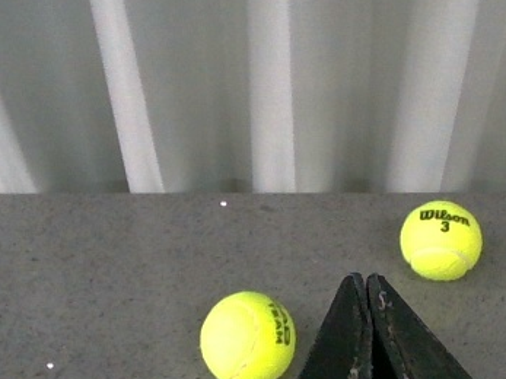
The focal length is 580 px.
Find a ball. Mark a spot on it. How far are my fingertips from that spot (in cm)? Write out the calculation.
Where the fingertips would meet: pixel (350, 297), depth ~ 10.2 cm
Ball: pixel (247, 333), depth ~ 39.1 cm
Ahead = object depth - fingertip depth = 39.1 - 10.2 = 28.9 cm
Right of the fingertips ~ -4.4 cm
Down from the fingertips ~ 8.5 cm
Distance = sqrt(ahead**2 + right**2 + down**2) = sqrt(28.9**2 + (-4.4)**2 + 8.5**2) = 30.4 cm
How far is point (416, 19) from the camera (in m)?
0.528
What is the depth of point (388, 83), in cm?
57.4
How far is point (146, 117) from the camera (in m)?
0.548
